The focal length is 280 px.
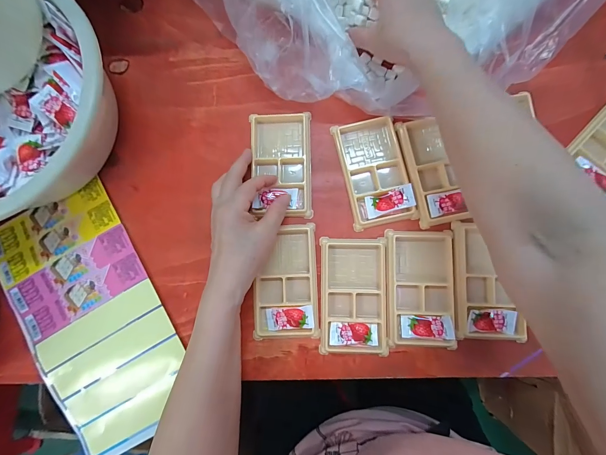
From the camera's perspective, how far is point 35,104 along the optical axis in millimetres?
305

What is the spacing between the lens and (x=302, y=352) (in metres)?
0.341

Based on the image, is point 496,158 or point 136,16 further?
point 136,16

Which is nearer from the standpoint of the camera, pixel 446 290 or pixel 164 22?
pixel 446 290

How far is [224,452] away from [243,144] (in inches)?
13.72

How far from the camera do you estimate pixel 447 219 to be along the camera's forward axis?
1.099ft

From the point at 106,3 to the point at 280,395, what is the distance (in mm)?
674

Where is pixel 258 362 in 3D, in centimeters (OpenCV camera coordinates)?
(-5.4, 16.4, 34.2)

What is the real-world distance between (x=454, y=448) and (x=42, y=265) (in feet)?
1.633

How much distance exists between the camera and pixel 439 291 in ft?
1.117

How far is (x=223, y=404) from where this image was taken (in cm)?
27.6

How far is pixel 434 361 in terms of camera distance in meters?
0.333

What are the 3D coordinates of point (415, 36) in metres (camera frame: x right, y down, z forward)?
(0.111, -0.187, 0.276)

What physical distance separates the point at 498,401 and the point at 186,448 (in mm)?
1027

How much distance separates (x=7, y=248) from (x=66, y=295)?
0.109 meters

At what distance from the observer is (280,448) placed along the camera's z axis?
1.530 ft

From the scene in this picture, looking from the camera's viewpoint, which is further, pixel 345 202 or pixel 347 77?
pixel 345 202

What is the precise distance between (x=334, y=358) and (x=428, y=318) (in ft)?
0.395

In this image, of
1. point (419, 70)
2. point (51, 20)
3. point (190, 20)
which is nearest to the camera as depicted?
point (419, 70)

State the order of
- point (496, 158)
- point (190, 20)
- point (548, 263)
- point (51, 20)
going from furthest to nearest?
point (190, 20) > point (51, 20) > point (496, 158) > point (548, 263)

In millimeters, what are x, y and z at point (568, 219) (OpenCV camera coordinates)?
(188, -6, 199)

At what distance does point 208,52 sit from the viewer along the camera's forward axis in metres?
0.388

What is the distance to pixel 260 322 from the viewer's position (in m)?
0.341
